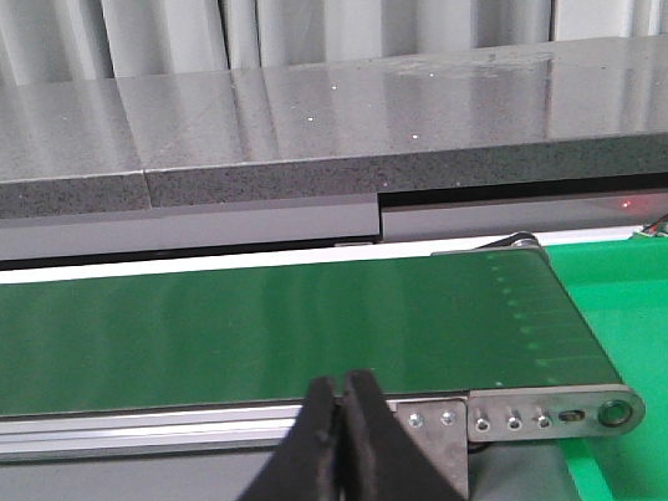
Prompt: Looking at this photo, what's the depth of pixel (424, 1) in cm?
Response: It's 118.9 cm away.

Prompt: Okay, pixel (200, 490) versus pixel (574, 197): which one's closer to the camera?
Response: Pixel (200, 490) is closer.

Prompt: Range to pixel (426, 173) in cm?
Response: Close to 57.8 cm.

